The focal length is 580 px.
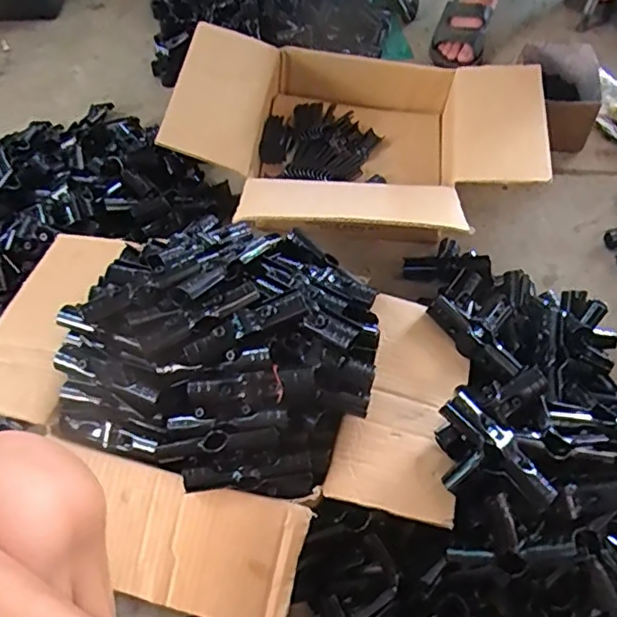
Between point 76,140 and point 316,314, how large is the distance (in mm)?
648

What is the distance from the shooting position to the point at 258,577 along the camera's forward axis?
1.927ft

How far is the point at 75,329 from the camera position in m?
0.658

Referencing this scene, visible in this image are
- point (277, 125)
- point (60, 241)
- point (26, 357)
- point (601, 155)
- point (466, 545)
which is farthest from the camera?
point (601, 155)

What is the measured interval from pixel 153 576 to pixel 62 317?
29.9 centimetres

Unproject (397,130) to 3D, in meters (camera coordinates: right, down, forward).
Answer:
(0.158, -0.317, 1.028)

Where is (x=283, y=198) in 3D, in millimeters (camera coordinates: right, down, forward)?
(-36, -155, 810)

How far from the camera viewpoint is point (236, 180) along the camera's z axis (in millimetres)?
965

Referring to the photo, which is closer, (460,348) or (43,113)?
(460,348)

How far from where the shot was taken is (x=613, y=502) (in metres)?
0.574

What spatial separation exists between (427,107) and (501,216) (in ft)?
0.777

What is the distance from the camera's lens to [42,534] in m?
0.310

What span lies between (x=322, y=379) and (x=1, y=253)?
1.735ft

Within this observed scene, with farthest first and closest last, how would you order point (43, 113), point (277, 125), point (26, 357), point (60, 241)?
1. point (43, 113)
2. point (277, 125)
3. point (60, 241)
4. point (26, 357)

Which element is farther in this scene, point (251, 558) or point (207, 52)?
point (207, 52)

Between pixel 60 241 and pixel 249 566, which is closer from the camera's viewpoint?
pixel 249 566

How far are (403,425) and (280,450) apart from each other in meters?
0.143

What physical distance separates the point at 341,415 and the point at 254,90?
550mm

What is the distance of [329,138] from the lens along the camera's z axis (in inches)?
39.65

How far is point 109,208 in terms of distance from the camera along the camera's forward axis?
0.894 meters

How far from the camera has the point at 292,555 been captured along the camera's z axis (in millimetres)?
583

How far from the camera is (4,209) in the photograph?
0.876 metres

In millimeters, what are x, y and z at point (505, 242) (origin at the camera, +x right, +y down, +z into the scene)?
(325, -110, 953)
